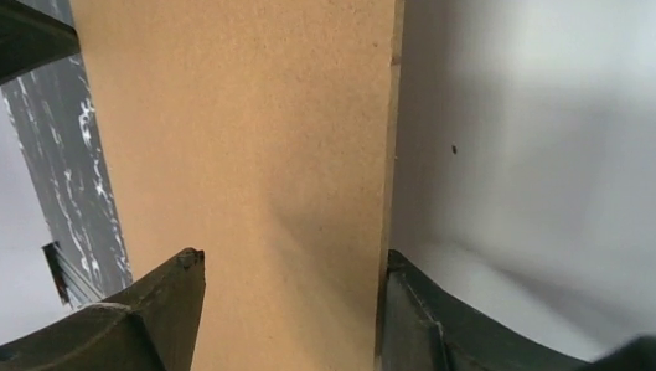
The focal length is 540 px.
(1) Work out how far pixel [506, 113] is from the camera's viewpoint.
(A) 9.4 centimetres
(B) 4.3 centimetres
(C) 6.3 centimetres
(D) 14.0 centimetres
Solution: D
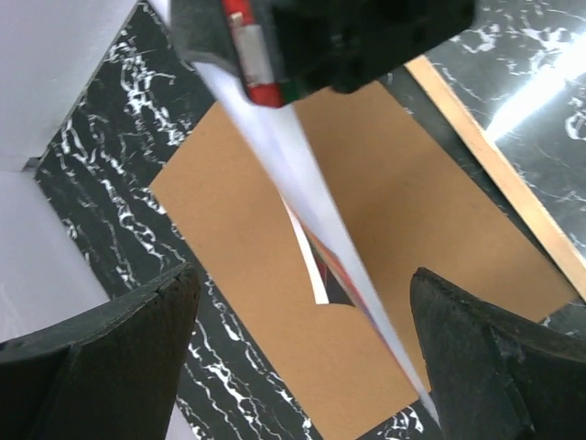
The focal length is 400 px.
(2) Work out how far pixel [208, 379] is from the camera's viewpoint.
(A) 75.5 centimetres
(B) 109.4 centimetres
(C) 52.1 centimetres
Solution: C
